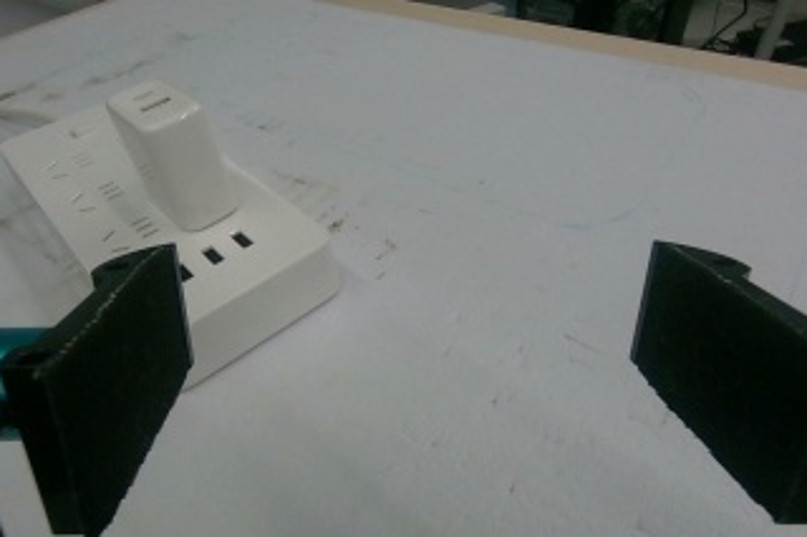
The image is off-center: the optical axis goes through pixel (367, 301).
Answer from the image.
The camera defines the axes x right, y down, z forward. What's the position of the power strip relative to it in cm?
Answer: [-4.3, -1.6, 21.8]
Tell me the coordinates of the white charger plug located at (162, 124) in the camera's frame of reference, where the axes are x right, y down, z forward, in cm.
Answer: [-7.6, -6.6, 20.4]
